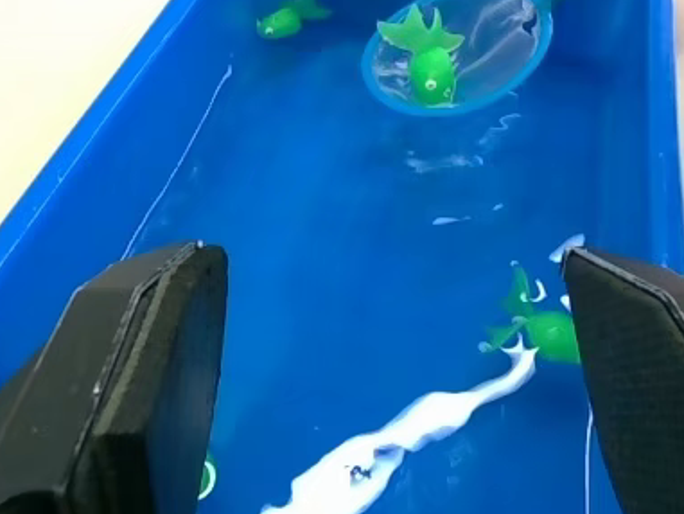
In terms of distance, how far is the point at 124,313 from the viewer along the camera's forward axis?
0.070 m

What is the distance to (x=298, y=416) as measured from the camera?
0.222m

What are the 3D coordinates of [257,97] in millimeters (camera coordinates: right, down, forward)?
(-38, -72, 317)

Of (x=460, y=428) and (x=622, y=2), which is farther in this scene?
(x=622, y=2)

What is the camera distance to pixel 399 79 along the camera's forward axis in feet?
0.950

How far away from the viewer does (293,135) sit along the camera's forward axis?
0.991 ft

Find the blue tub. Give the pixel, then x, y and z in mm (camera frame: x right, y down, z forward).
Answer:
[505,468], at (48, 62, 209)

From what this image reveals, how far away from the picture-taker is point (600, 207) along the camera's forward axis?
268 mm

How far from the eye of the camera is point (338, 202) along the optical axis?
0.917 feet

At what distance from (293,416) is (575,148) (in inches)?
6.37

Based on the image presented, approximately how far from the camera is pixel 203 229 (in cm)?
27.1

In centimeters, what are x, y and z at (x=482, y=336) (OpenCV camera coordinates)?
(4.7, 2.7, 23.7)

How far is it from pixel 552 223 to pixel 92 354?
8.96 inches

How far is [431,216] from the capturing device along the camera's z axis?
0.270m

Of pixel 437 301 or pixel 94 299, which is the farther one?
pixel 437 301

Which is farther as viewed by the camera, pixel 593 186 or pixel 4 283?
pixel 593 186

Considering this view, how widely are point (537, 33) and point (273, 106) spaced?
0.385 ft

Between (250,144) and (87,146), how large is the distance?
0.085 m
